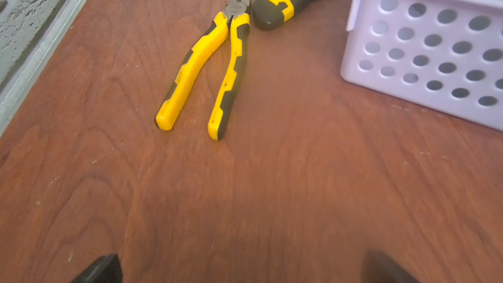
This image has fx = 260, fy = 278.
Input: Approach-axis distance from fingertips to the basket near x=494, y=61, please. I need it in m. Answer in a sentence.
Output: Only counting the approach direction, the basket near x=494, y=61 is forward of the fingertip plane by 0.078 m.
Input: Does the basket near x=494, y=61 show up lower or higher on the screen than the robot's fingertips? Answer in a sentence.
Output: In the frame, the basket near x=494, y=61 appears higher than the robot's fingertips.
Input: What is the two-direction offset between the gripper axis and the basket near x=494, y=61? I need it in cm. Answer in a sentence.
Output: Aligning the claw with the basket near x=494, y=61 in the gripper's frame takes 13.8 cm to the right and 4.6 cm up.
